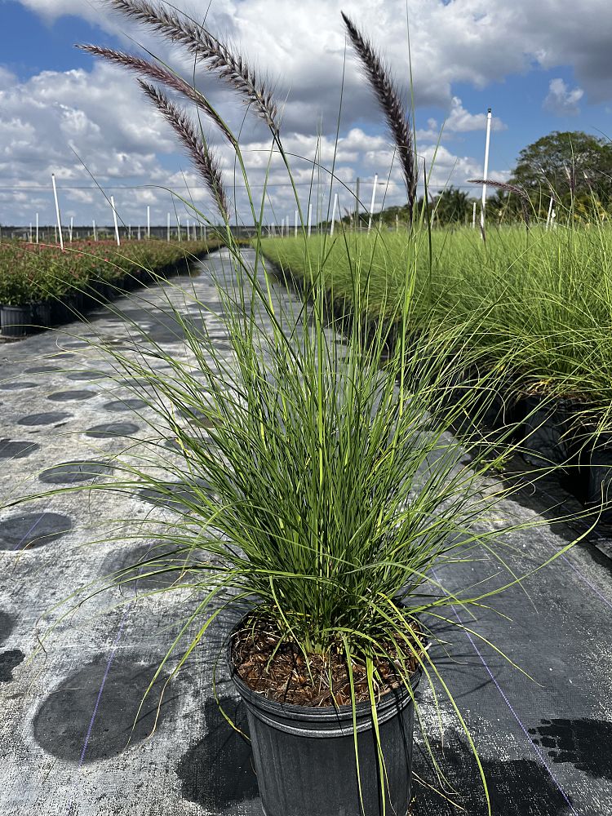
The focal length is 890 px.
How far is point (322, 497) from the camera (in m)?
1.812
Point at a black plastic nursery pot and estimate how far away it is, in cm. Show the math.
Pixel: (547, 430)
Edge pixels: (545, 399), (547, 466)
Size in pixels = √((547 − 545)² + (466 − 399)²) = 67 px
Actual size ≈ 23.0 cm
Distance = focal length × actual size ÷ size in pixels = 890 × 23.0 ÷ 67 = 305.5 cm
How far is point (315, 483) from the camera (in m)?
1.791
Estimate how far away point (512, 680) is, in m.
2.192
